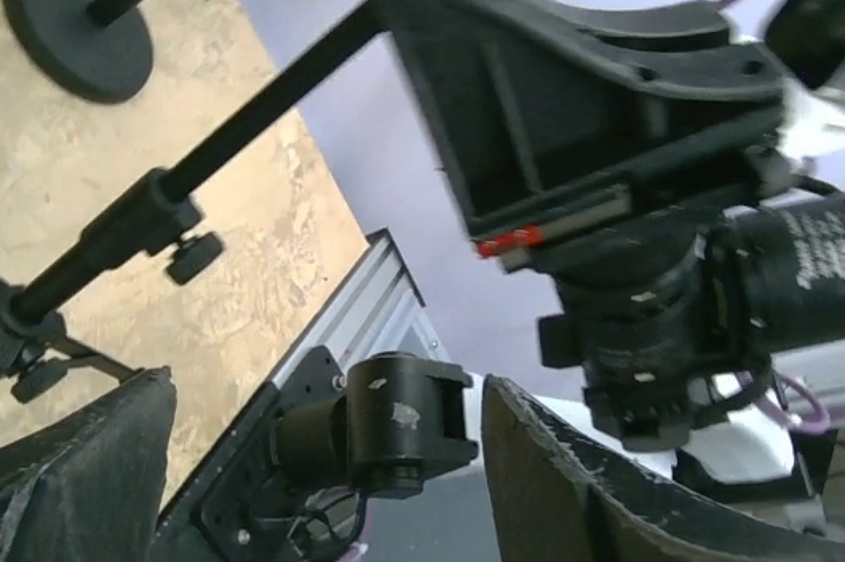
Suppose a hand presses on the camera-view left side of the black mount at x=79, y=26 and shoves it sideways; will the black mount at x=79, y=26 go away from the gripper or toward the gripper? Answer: toward the gripper
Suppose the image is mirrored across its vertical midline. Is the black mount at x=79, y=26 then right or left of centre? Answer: right
